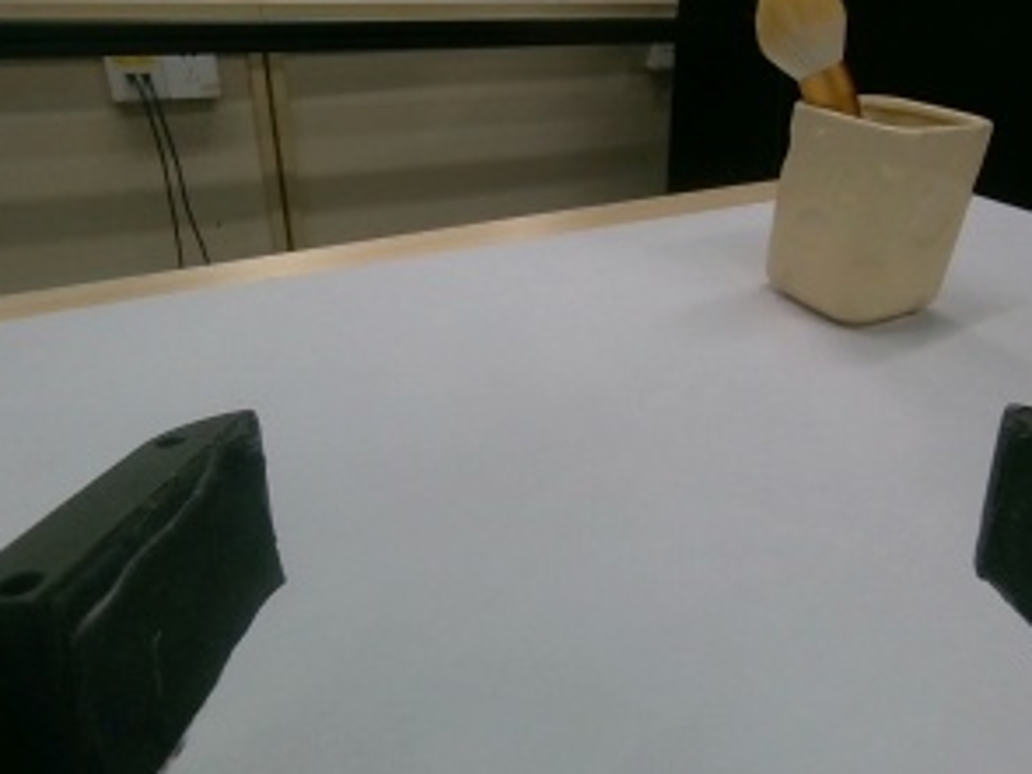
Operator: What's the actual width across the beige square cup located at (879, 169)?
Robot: 9.6 centimeters or so.
